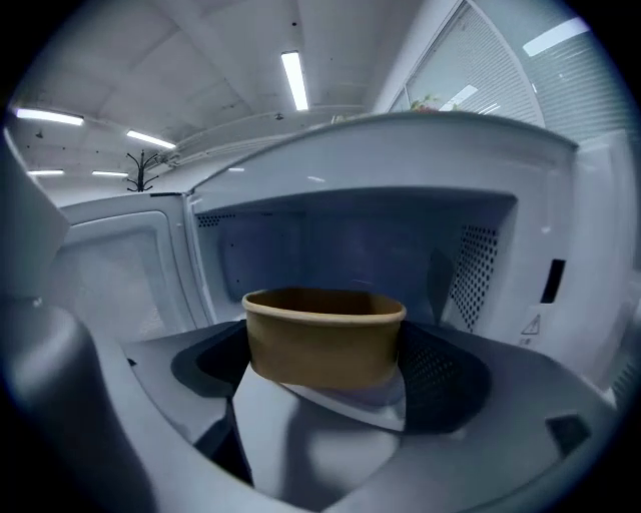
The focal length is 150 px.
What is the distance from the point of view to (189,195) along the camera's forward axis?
0.180m

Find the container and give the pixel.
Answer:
(323, 336)

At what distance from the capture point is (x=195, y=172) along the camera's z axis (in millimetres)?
3793

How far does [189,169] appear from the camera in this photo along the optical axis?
3.752m
